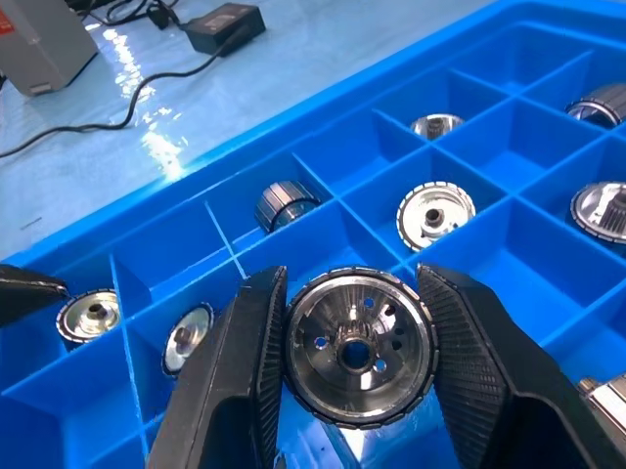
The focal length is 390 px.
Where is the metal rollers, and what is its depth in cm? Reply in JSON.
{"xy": [359, 349], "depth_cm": 8.4}
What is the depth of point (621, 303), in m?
0.14
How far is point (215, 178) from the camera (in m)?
0.20
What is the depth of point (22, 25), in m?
0.44
